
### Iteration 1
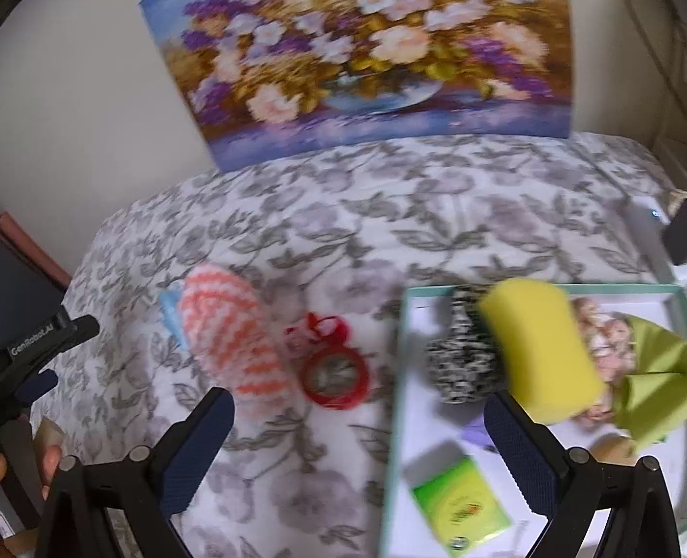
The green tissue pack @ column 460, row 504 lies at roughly 141 millimetres from the camera.
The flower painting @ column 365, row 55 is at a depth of 320 millimetres.
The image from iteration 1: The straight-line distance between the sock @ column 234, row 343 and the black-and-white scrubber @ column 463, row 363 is 196 millimetres.

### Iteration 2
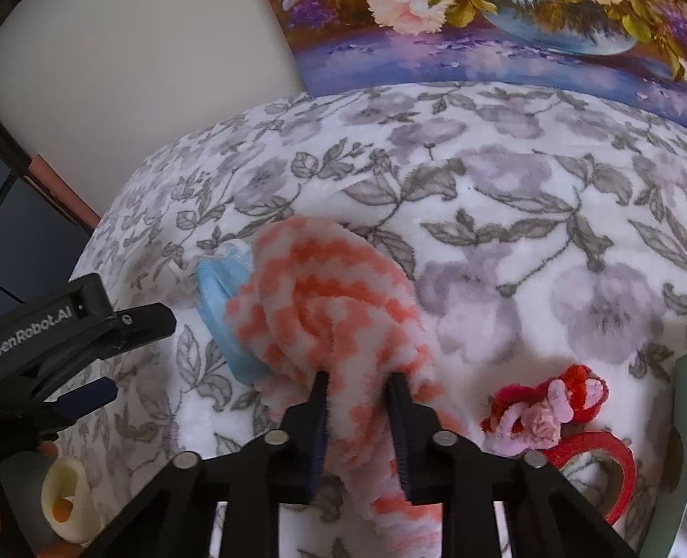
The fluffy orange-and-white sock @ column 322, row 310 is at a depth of 118 millimetres.
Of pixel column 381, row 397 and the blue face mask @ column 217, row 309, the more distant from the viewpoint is the blue face mask @ column 217, row 309.
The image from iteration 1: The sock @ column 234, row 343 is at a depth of 258 millimetres.
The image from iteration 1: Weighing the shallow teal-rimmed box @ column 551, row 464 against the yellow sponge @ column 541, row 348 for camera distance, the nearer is the shallow teal-rimmed box.

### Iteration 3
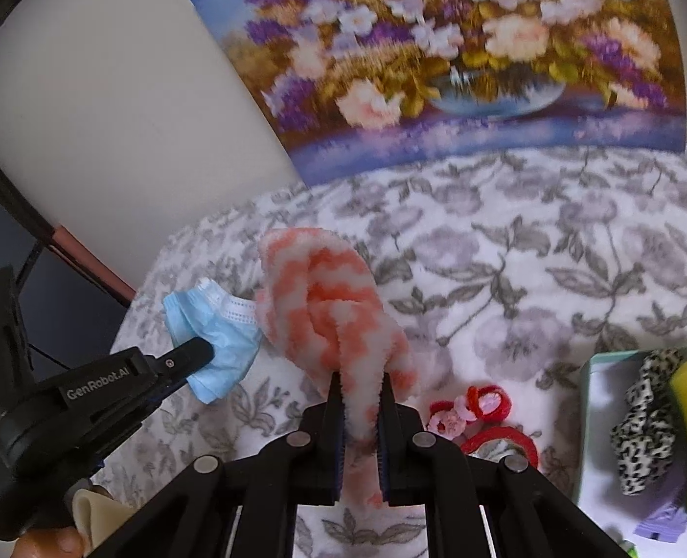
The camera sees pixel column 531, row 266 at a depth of 219 millimetres.

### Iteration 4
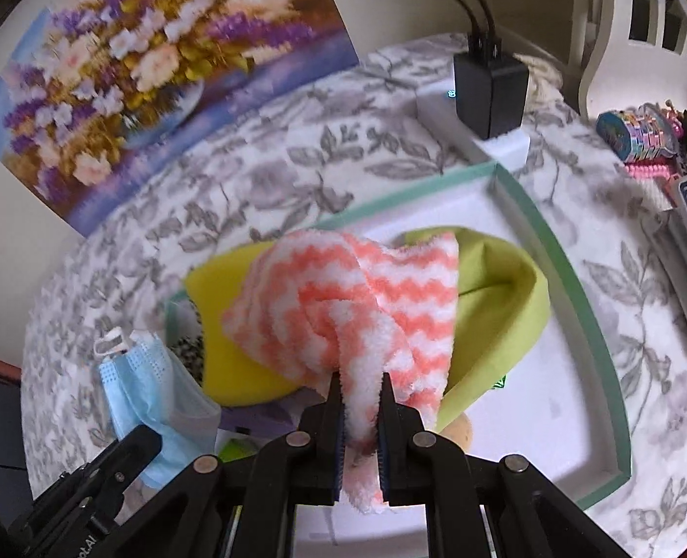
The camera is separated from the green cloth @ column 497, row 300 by 145 millimetres.
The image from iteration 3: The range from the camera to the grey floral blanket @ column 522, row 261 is 225 millimetres.

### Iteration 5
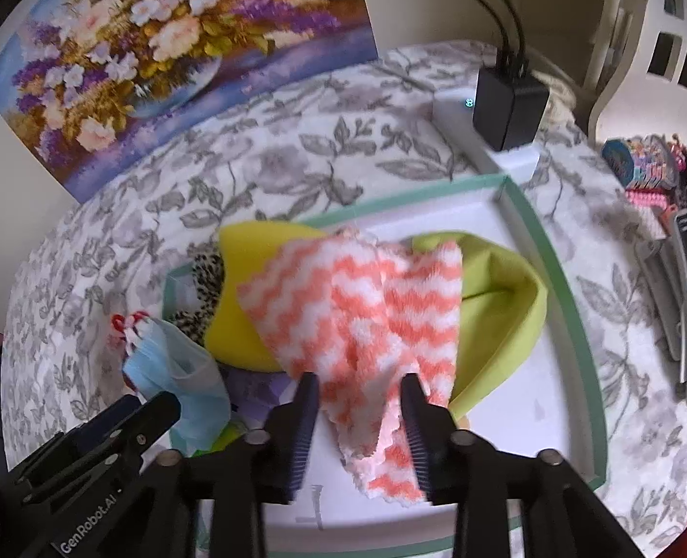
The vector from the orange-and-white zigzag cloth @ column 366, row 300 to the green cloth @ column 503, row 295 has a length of 81 millimetres.
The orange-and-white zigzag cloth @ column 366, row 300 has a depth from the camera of 147 millimetres.
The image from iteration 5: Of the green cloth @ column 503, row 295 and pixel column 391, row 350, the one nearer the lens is pixel column 391, row 350.
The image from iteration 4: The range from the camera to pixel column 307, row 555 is 145 millimetres.
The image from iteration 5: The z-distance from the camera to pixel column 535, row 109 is 160 millimetres.
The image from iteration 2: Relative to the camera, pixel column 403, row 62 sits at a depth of 266 millimetres.
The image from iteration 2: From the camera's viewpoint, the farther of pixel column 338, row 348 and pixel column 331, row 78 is pixel column 331, row 78.
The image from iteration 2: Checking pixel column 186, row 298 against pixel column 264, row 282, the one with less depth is pixel column 264, row 282.
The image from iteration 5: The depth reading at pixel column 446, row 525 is 139 millimetres.
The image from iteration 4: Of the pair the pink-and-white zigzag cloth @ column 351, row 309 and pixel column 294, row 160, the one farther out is pixel column 294, row 160.
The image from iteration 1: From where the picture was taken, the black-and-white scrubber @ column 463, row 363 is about 184 millimetres away.
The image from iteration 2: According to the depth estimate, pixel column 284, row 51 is 336 millimetres from the camera.
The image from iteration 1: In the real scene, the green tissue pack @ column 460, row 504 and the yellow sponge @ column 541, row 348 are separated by 113 millimetres, point to point.
